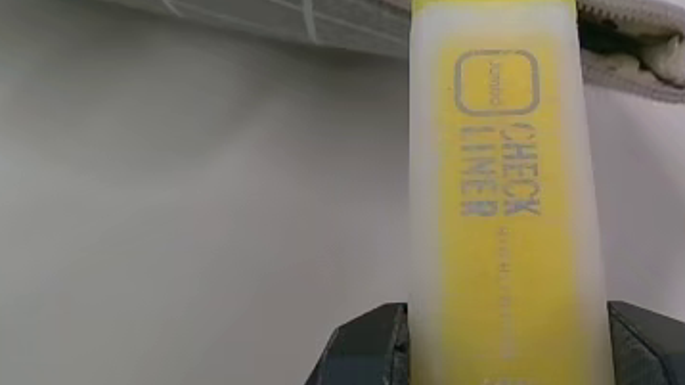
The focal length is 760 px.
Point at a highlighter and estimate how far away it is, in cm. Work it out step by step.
Location: (506, 186)
Endpoints: (412, 211), (595, 205)
Apparent size = sqrt((595 - 412)^2 + (211 - 205)^2) = 183 px
Physical size: about 2.4 cm
Depth = focal length * physical size / apparent size = 760 * 2.4 / 183 = 10.0 cm
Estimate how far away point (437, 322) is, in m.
0.090
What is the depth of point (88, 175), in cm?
19.4
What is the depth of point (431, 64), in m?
0.107
